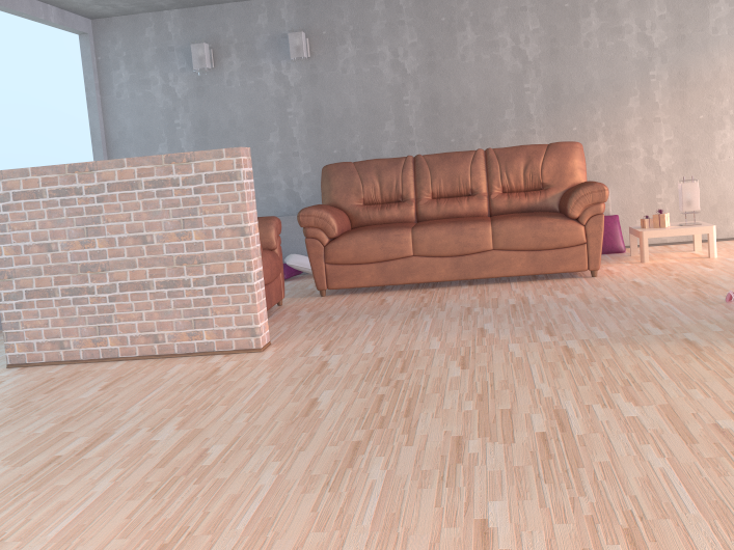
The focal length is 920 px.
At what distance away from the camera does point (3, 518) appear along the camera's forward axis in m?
2.61

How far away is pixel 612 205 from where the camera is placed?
8021 millimetres

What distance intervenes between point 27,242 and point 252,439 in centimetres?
230

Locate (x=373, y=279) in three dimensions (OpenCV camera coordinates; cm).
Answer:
(4, 3, 658)

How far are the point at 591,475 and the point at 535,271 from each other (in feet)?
13.1

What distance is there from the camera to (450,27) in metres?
8.00

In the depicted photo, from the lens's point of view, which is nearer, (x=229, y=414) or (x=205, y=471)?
(x=205, y=471)

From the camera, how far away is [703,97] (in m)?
7.82

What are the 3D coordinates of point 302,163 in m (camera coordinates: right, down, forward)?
(-0.58, -1.01, 8.30)

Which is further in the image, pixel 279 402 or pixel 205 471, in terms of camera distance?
pixel 279 402

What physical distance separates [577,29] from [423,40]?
52.0 inches

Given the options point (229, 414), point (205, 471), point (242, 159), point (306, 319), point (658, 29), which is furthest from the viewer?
point (658, 29)

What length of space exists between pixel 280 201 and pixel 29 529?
19.8 ft

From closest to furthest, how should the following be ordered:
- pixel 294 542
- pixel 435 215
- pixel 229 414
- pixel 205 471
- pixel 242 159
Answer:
pixel 294 542 → pixel 205 471 → pixel 229 414 → pixel 242 159 → pixel 435 215

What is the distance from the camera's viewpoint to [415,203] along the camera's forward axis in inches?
287

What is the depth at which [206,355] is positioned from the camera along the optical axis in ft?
15.7

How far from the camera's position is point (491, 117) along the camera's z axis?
26.4 feet

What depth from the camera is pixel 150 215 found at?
4742mm

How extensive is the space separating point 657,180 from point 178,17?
4.48m

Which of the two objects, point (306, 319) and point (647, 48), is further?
point (647, 48)

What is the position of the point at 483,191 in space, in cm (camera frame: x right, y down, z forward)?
(89, -64, 709)

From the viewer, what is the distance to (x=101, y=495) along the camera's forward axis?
8.95 ft

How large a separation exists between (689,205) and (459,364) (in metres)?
3.71
